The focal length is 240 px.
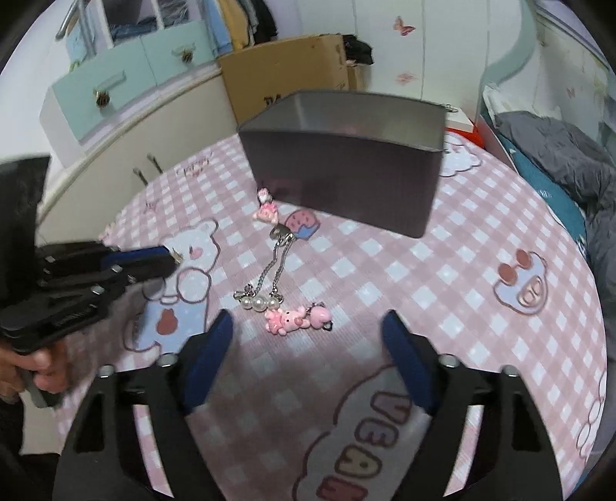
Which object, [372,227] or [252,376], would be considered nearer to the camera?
[252,376]

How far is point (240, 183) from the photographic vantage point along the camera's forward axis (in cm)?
22.5

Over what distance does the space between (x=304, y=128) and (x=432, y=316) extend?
0.13m

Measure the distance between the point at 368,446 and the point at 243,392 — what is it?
0.231 ft

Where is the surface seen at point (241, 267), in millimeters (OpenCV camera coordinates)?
(-45, 11, 160)

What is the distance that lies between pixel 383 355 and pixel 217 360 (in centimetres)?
8.1

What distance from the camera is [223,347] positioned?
9.6 cm

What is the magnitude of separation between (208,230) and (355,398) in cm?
16.7

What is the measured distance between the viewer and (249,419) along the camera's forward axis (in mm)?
99

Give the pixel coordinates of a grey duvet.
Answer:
(569, 154)

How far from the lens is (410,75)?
1027 mm

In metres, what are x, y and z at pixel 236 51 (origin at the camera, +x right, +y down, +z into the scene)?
(-0.272, -0.770, 0.648)

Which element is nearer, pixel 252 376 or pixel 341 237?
pixel 252 376

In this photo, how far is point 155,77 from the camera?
55.9 centimetres

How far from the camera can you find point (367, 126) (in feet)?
0.41

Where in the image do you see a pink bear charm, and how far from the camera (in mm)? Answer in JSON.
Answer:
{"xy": [292, 319], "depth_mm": 126}

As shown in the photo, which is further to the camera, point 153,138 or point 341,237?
point 153,138

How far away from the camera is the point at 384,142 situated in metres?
0.11

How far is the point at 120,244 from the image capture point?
0.20 metres
